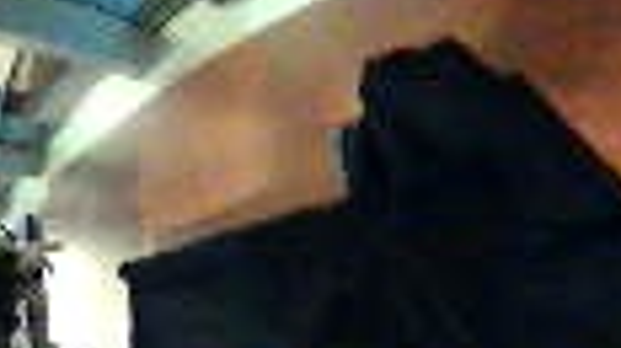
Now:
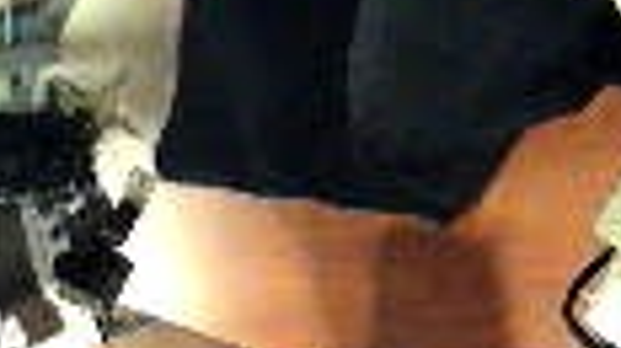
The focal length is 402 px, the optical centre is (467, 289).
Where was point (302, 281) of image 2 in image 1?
out of view
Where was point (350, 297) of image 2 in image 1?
out of view
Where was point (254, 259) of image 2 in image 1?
out of view
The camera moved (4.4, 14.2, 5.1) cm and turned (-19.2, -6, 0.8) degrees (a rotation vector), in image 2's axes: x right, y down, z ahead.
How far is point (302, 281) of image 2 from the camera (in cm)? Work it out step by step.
In image 1: out of view, so can't triangulate
Depth by eye ≈ 36.0 cm
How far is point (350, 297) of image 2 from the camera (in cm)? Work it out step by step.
In image 1: out of view, so can't triangulate
Depth by eye ≈ 33.7 cm
